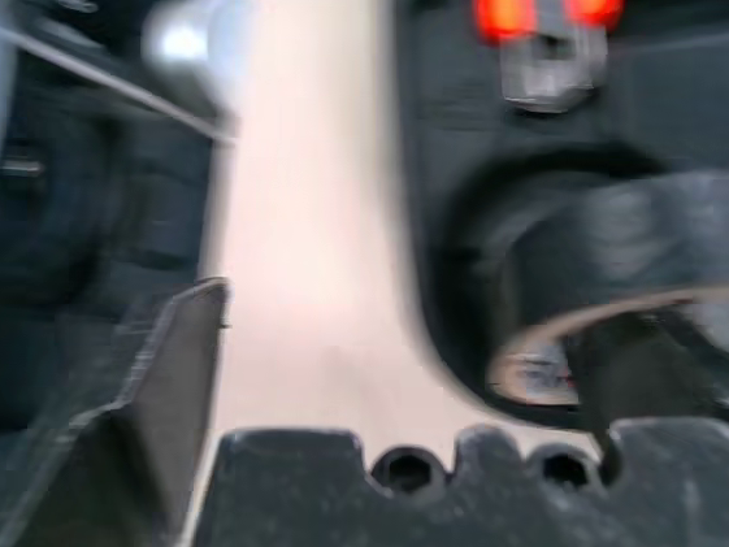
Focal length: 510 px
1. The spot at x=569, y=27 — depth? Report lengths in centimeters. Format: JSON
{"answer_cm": 11.7}
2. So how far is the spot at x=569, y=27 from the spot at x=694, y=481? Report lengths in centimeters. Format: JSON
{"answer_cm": 10.3}
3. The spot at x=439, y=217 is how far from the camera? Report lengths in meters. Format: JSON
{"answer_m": 0.119}
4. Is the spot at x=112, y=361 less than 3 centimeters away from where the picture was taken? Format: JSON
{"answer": false}
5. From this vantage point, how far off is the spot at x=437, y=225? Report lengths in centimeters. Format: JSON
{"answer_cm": 11.8}
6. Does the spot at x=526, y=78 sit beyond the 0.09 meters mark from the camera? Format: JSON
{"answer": true}
